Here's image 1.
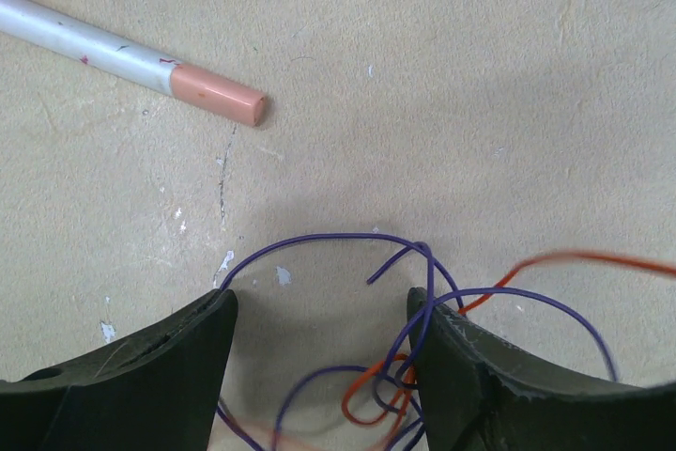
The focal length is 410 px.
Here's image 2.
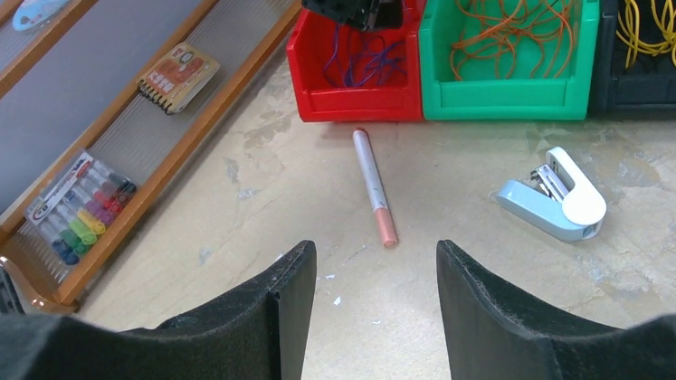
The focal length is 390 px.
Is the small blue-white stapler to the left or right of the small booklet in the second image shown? Right.
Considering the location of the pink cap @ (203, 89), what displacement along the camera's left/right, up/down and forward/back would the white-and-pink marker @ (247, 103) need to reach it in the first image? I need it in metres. Left 0.015 m, up 0.005 m, back 0.000 m.
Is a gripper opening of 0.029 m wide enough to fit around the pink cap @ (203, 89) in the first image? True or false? True.
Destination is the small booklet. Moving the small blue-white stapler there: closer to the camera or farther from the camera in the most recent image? Farther.
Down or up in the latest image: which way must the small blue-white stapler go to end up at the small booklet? Up.
